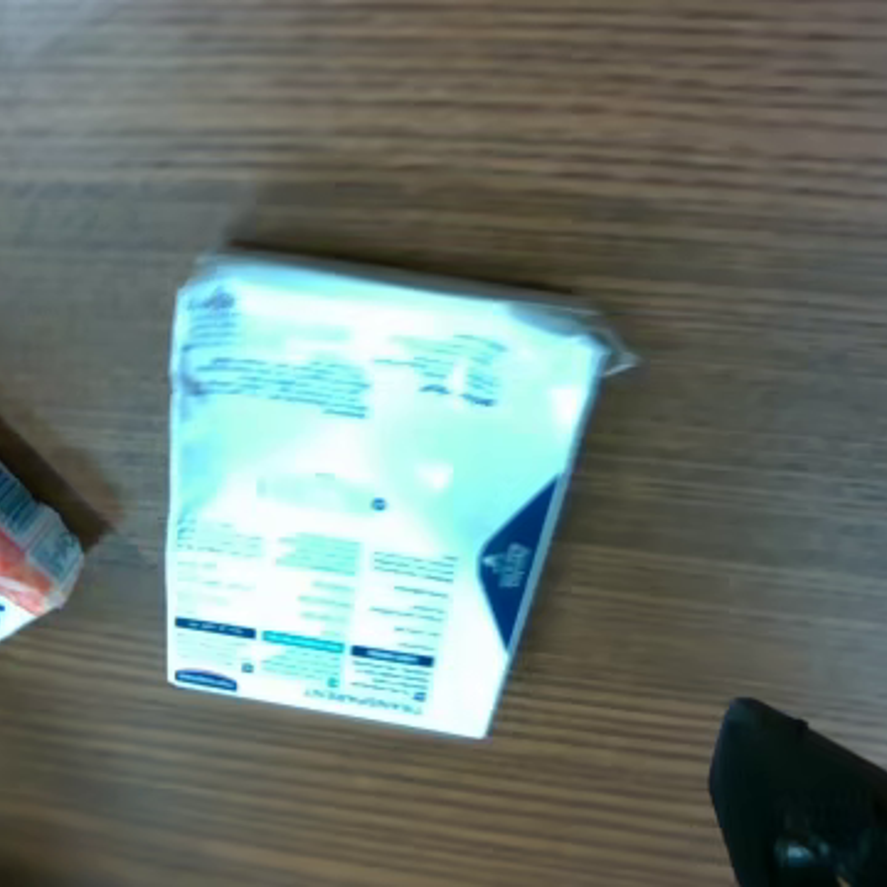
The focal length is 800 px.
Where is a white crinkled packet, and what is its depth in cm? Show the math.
Location: (388, 392)
Edges: (170, 458), (554, 524)
Apparent size = √((554 - 170)² + (524 - 458)²) = 390 px
Physical size ≈ 7.9 cm
Depth = focal length · physical size / apparent size = 800 · 7.9 / 390 = 16.2 cm
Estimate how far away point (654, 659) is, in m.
0.20
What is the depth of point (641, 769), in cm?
22.2
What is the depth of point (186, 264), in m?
0.17
